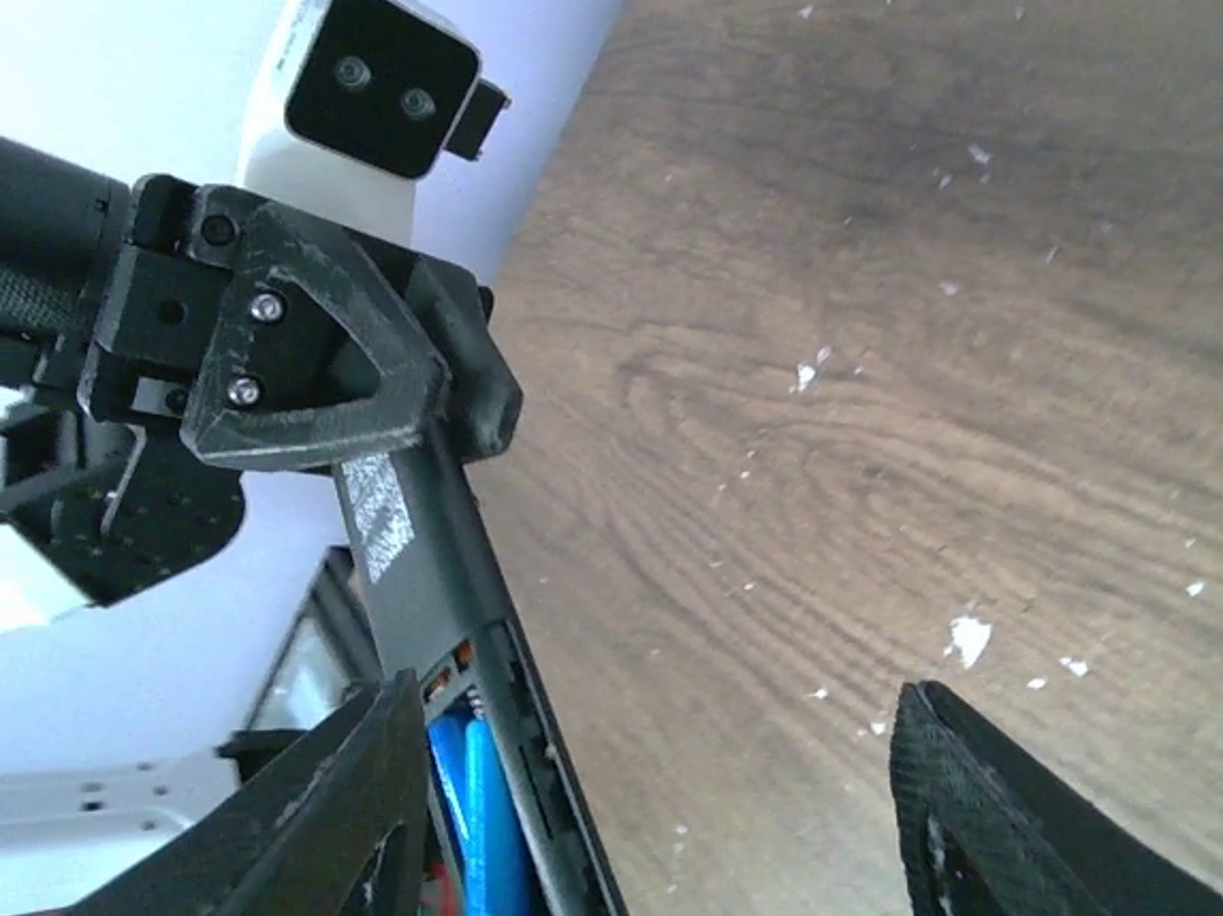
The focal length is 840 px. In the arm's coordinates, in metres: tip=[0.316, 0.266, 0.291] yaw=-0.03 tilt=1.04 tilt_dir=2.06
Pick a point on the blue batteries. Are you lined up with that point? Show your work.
Blue batteries: at (472, 838)
Going straight down, the gripper lands at: (1207, 769)
Gap right in the image: about -0.068 m
Gap up in the image: about -0.014 m
Image right, in the arm's axes = (cos(yaw), sin(yaw)) = (cos(-0.03), sin(-0.03)) = (1.000, -0.030)
Image up, in the arm's axes = (-sin(yaw), cos(yaw)) = (0.030, 1.000)
Move = gap right * image right + gap up * image up = -0.068 * (1.000, -0.030) + (-0.014) * (0.030, 1.000) = (-0.068, -0.012) m
Goal = tip + move = (0.316, 0.266) + (-0.068, -0.012) = (0.248, 0.254) m
Distance to move = sqrt((-0.068)^2 + (-0.012)^2) = 0.069 m
Lined up (within 0.02 m)? 0.069 >= 0.02, so no
